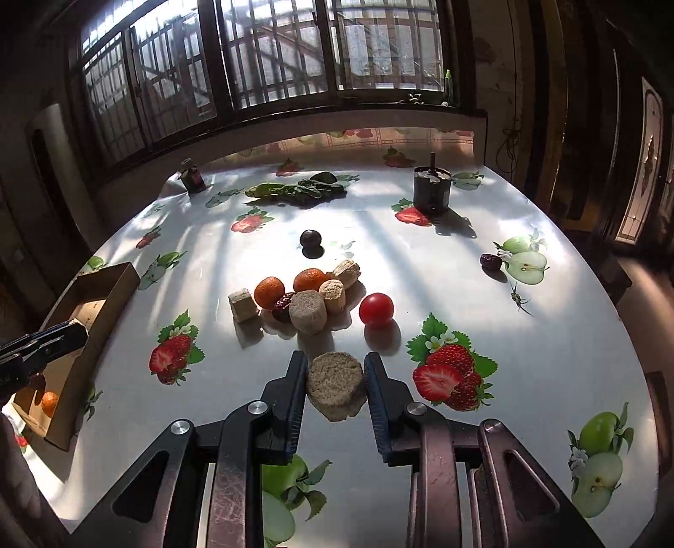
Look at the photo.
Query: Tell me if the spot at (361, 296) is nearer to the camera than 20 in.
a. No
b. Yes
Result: b
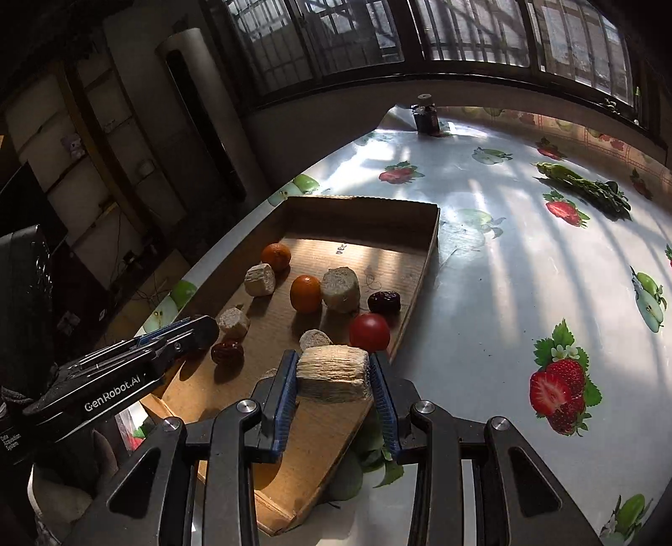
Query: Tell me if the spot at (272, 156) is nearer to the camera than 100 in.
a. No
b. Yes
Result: b
